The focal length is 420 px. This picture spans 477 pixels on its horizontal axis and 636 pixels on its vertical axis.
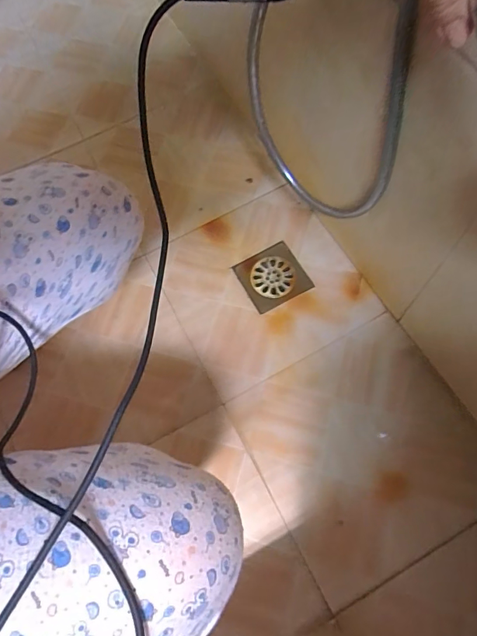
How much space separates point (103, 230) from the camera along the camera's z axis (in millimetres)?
420

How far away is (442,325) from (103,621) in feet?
1.572

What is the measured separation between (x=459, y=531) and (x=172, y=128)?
85.0 cm

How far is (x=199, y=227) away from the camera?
0.749 meters

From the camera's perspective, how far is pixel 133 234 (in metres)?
0.457

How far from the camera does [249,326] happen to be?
2.223 feet

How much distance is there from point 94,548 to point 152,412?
37.2 centimetres

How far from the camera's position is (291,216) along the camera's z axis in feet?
2.435

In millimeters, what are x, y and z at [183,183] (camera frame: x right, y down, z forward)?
(-104, -256, 796)

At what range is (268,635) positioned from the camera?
0.513 meters

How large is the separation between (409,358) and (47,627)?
544 mm

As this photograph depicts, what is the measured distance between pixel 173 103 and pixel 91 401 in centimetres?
64.3

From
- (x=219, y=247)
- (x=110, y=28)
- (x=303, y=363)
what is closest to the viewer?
(x=303, y=363)

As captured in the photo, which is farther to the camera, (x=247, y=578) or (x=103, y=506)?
(x=247, y=578)

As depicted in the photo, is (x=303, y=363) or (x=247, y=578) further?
(x=303, y=363)

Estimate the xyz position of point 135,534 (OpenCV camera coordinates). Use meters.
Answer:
(-0.065, 0.137, 0.270)

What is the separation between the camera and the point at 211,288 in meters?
0.706

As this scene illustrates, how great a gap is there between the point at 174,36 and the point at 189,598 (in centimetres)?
104.2

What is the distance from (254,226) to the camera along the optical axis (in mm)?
739

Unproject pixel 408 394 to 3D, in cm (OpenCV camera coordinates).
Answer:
(24.7, 11.1, 60.7)

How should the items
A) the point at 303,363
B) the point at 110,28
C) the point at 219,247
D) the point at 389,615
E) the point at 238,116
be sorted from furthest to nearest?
the point at 110,28, the point at 238,116, the point at 219,247, the point at 303,363, the point at 389,615

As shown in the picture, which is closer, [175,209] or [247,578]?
[247,578]

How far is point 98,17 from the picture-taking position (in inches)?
38.46
